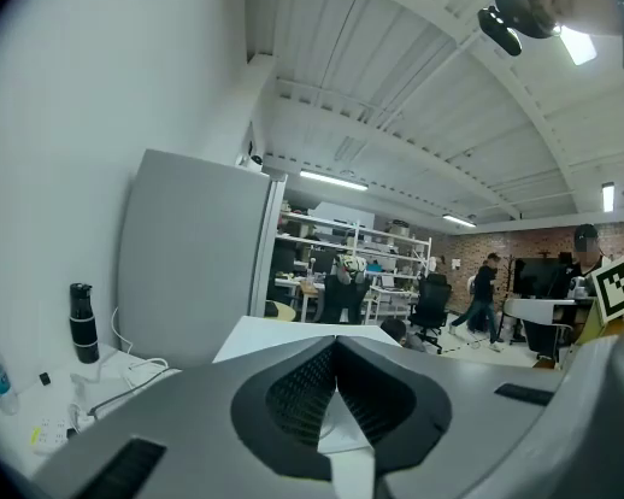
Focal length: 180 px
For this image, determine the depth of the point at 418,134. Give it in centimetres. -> The point at 418,134 sits about 183.6 centimetres away.
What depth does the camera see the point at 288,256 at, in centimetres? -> That's 293.9 centimetres.
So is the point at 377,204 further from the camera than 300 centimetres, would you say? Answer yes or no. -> Yes
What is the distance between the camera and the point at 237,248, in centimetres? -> 62.8 centimetres, roughly.
